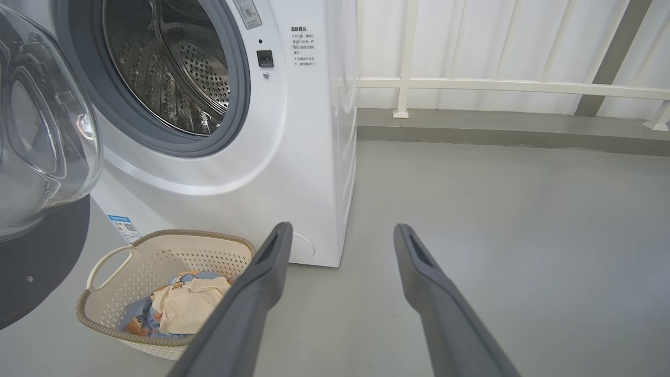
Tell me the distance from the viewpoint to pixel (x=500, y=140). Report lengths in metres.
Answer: 1.096 m
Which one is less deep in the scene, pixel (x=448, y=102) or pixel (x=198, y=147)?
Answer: pixel (x=198, y=147)
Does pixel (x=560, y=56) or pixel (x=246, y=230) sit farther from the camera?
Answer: pixel (x=560, y=56)
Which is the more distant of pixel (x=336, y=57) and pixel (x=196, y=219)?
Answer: pixel (x=196, y=219)
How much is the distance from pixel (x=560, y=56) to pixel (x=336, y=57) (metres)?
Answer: 1.126 m
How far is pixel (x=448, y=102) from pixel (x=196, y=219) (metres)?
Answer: 1.163 m
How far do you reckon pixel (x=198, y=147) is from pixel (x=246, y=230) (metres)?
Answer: 0.193 m
